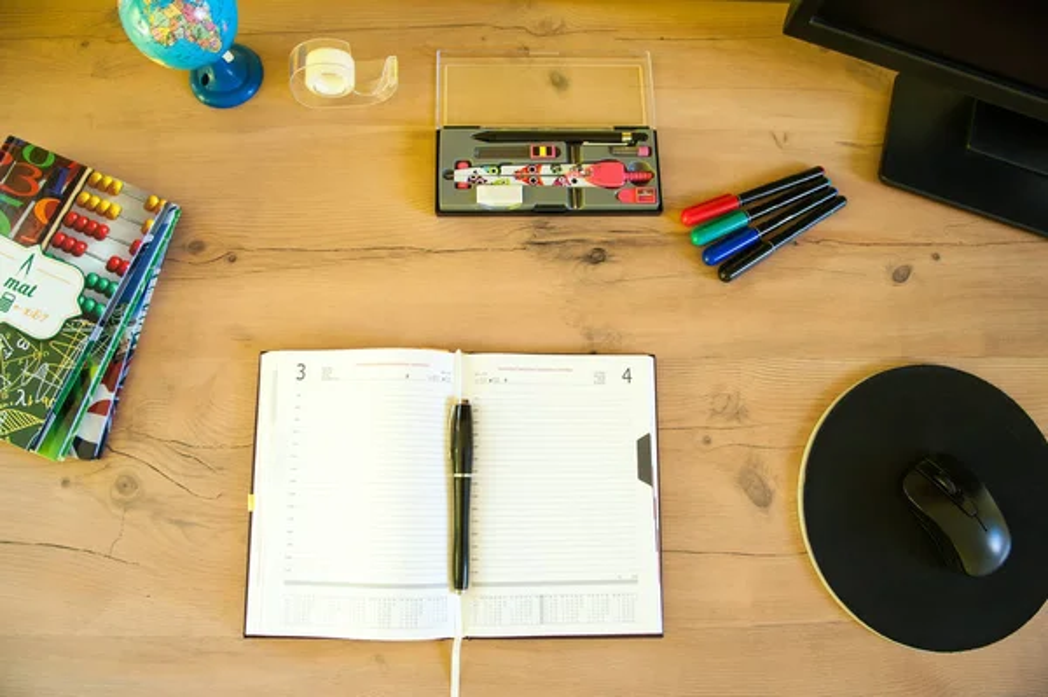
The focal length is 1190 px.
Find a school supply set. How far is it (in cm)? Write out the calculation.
Position in the image: (545, 135)
Endpoints: (437, 128), (657, 140)
Span in pixels = sqrt((657 - 437)^2 + (140 - 128)^2) = 220 px
Real span ≈ 18.0 cm
Depth = focal length * real span / span in pixels = 1190 * 18.0 / 220 = 97.4 cm
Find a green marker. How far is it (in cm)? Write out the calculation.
Position in the image: (751, 213)
Endpoints: (692, 240), (828, 180)
Span in pixels = sqrt((828 - 692)^2 + (240 - 180)^2) = 149 px
Real span ≈ 11.8 cm
Depth = focal length * real span / span in pixels = 1190 * 11.8 / 149 = 94.2 cm
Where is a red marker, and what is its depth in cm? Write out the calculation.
Position in the image: (743, 198)
Endpoints: (682, 219), (823, 170)
Span in pixels = sqrt((823 - 682)^2 + (219 - 170)^2) = 149 px
Real span ≈ 12.0 cm
Depth = focal length * real span / span in pixels = 1190 * 12.0 / 149 = 95.8 cm
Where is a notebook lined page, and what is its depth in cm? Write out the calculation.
Position in the image: (353, 496)
Endpoints: (346, 636), (360, 353)
Span in pixels = sqrt((360 - 346)^2 + (636 - 353)^2) = 283 px
Real span ≈ 21.0 cm
Depth = focal length * real span / span in pixels = 1190 * 21.0 / 283 = 88.3 cm
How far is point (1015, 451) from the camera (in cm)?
91.1
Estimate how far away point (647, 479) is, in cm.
90.2
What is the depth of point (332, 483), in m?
0.885
